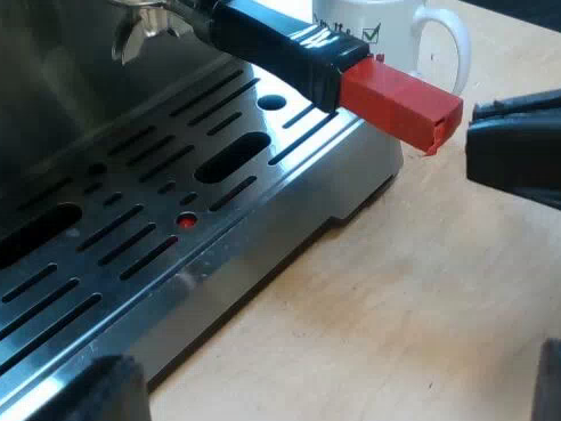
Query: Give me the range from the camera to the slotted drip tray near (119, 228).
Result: 14.1 in
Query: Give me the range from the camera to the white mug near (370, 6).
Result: 18.2 in
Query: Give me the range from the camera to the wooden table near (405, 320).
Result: 15.0 in
